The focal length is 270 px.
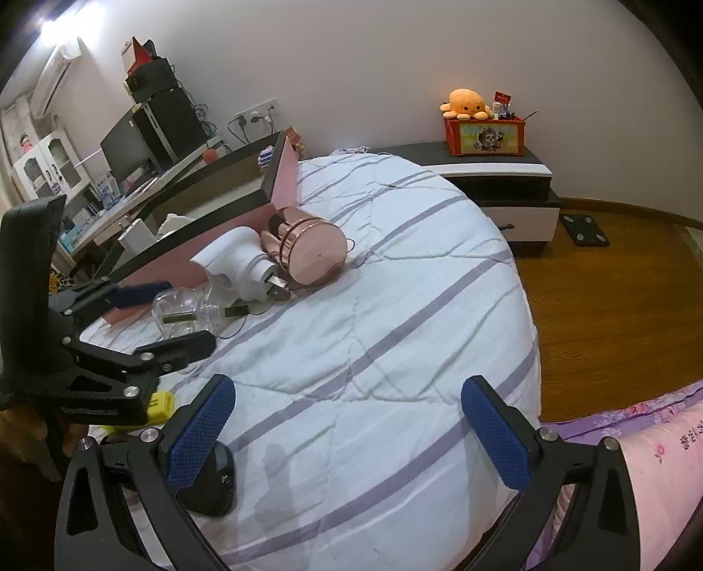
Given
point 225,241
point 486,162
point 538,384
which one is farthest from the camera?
point 486,162

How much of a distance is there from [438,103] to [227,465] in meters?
1.269

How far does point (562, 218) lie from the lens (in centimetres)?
100.1

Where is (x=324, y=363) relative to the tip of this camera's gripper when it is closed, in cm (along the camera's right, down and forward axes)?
(-1.3, -0.4, 0.8)

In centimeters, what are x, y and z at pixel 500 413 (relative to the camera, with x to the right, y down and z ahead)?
(5.2, 3.8, 7.5)

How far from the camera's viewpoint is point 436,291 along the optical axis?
0.481 ft

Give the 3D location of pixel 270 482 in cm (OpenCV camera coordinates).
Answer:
(-3.5, 8.4, 10.1)

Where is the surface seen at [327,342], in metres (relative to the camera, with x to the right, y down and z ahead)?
(-0.010, 0.023, 0.145)

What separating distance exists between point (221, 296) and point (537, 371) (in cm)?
21.3

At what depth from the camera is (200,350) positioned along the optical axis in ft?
0.469

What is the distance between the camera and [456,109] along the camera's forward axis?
747 mm

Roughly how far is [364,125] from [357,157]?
0.923 metres

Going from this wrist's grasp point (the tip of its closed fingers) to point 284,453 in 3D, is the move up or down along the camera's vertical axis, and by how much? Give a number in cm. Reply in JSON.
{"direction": "down", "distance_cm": 3.5}

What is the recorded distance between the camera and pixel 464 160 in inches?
33.12

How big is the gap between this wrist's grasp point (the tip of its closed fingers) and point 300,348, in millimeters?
34

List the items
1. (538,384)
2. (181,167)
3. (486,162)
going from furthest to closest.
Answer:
(181,167)
(486,162)
(538,384)

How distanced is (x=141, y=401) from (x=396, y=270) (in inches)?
6.22

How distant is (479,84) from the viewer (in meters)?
0.749

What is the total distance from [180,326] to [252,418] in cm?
9.6

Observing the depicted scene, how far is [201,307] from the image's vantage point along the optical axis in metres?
0.181

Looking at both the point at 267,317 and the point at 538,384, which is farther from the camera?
the point at 267,317

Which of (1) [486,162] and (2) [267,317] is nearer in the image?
(2) [267,317]

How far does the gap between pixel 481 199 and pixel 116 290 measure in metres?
1.011

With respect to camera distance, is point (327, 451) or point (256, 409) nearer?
point (327, 451)

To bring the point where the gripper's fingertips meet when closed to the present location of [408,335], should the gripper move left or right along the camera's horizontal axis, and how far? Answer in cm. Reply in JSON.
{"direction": "right", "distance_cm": 3.0}

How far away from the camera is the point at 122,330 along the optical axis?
0.226 meters

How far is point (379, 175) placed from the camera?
0.838 feet
